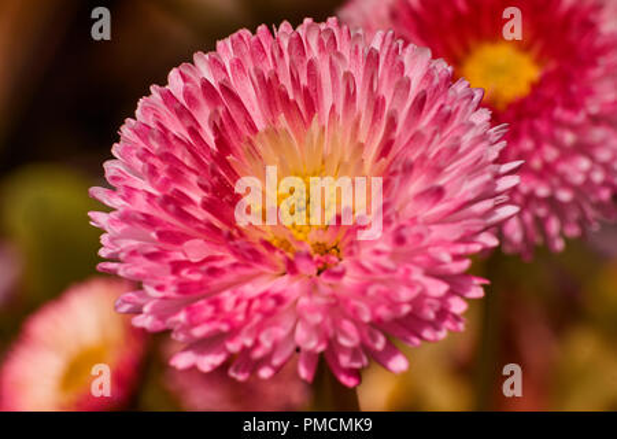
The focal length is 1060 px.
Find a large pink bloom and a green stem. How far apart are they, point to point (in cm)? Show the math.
Large pink bloom: pixel (306, 266), depth ~ 9.5 cm
Green stem: pixel (332, 393), depth ~ 10.4 cm
Difference across the image ~ 1.3 cm
Depth difference = 10.4 - 9.5 = 0.9 cm
Straight-line distance = sqrt(difference across the image**2 + depth difference**2) = sqrt(1.3**2 + 0.9**2) = 1.6 cm
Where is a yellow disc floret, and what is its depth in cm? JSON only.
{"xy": [501, 72], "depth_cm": 13.8}
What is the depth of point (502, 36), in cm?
13.6
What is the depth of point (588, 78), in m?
0.123
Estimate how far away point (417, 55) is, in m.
0.100
